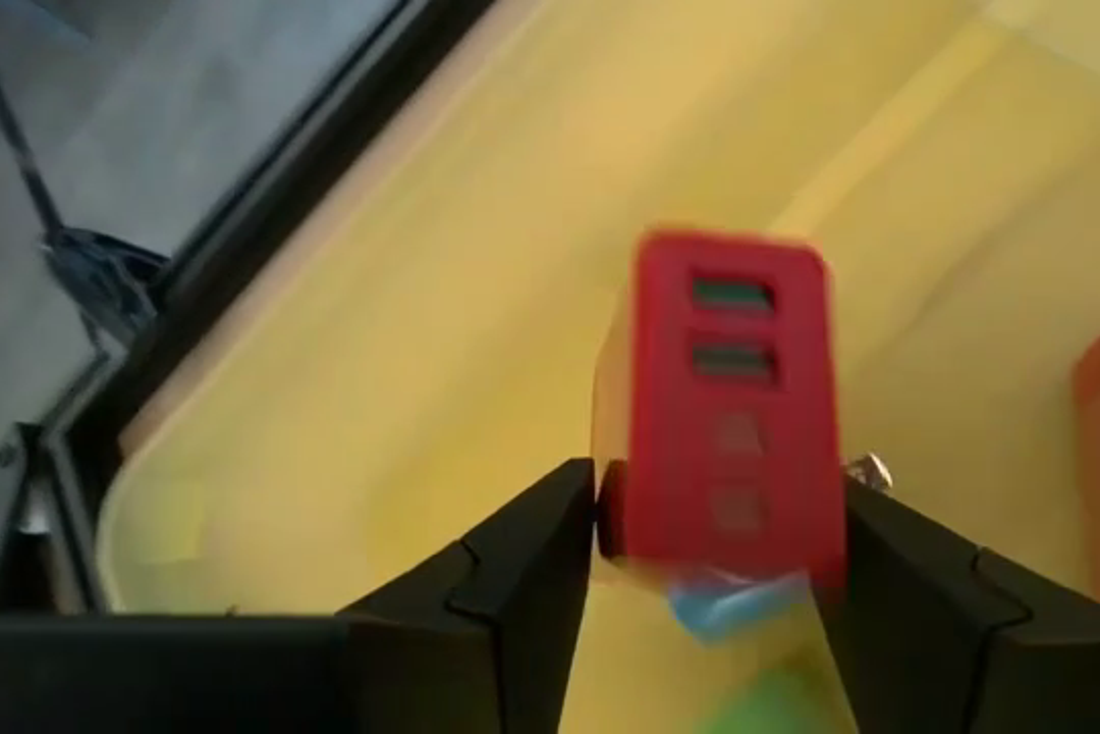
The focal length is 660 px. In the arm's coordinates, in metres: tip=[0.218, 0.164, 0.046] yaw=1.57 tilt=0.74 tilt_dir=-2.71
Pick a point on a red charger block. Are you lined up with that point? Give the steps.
Red charger block: pixel (716, 451)
Going straight down, the gripper lands at: (694, 488)
Gap right in the image ≈ 0.011 m
Gap up in the image ≈ 0.001 m
Image right, in the arm's axes = (cos(yaw), sin(yaw)) = (cos(1.57), sin(1.57)) = (0.001, 1.000)
Image up, in the arm's axes = (-sin(yaw), cos(yaw)) = (-1.000, 0.001)
Move = gap right × image right + gap up × image up = 0.011 × (0.001, 1.000) + 0.001 × (-1.000, 0.001) = (-0.001, 0.011) m
New position = tip + move = (0.218, 0.164) + (-0.001, 0.011) = (0.217, 0.175) m
Length of the move = √((-0.001)² + 0.011²) = 0.011 m
Lined up (within 0.02 m)? 0.011 < 0.02, so yes
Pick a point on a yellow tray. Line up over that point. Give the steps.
Yellow tray: pixel (986, 143)
Going straight down, the gripper lands at: (694, 488)
Gap right in the image ≈ 0.063 m
Gap up in the image ≈ 0.089 m
Image right, in the arm's axes = (cos(yaw), sin(yaw)) = (cos(1.57), sin(1.57)) = (0.001, 1.000)
Image up, in the arm's axes = (-sin(yaw), cos(yaw)) = (-1.000, 0.001)
Move = gap right × image right + gap up × image up = 0.063 × (0.001, 1.000) + 0.089 × (-1.000, 0.001) = (-0.089, 0.063) m
New position = tip + move = (0.218, 0.164) + (-0.089, 0.063) = (0.129, 0.227) m
Length of the move = √((-0.089)² + 0.063²) = 0.109 m
Lined up already (within 0.02 m)? 0.109 ≥ 0.02, so no
